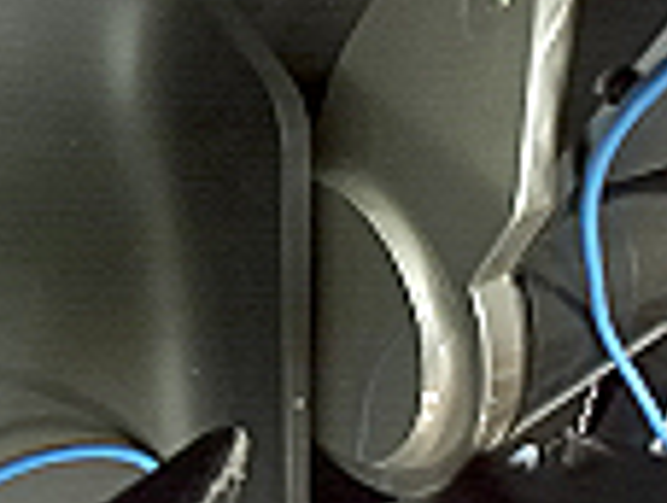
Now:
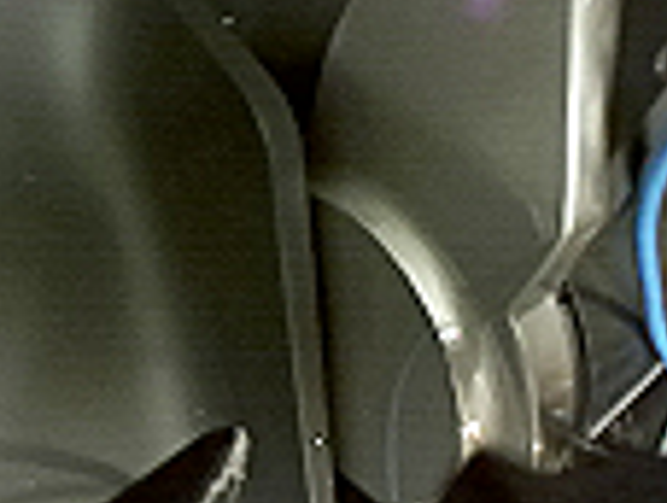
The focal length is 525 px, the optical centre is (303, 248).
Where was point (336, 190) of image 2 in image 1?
[337, 176]
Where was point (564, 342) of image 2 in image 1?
[514, 313]
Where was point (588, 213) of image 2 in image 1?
[538, 200]
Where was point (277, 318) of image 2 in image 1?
[275, 286]
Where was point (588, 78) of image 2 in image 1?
[543, 93]
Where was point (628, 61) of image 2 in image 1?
[575, 83]
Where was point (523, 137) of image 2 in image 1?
[491, 136]
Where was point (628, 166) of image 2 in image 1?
[573, 167]
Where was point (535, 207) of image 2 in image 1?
[494, 194]
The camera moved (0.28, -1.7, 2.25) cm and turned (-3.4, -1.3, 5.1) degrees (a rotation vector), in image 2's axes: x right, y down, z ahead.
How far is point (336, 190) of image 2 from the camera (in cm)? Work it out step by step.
Match in image 1: (337, 176)
Lens distortion: small
With the camera's turn undone = (337, 176) rotated by (3.4, 1.3, -5.1) degrees = (341, 141)
Parallax in y = 141 - 190 = -49 px
Pixels from centre = 141 - 248 = -107 px
Depth = (focal length · move down - pixels from centre · move ahead) / parallax = (525 · (-1.7) - (-107) · 2.25) / (-49) = (-892.5 - (-240.75)) / (-49) = -651.75 / (-49) = 13.3 cm
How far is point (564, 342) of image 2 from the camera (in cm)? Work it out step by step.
Match in image 1: (514, 313)
Lens distortion: small
With the camera's turn undone = (514, 313) rotated by (3.4, 1.3, -5.1) degrees = (531, 262)
Parallax in y = 262 - 342 = -80 px
Pixels from centre = 262 - 248 = 14 px
Depth = (focal length · move down - pixels from centre · move ahead) / parallax = (525 · (-1.7) - 14 · 2.25) / (-80) = (-892.5 - 31.5) / (-80) = -924 / (-80) = 11.6 cm
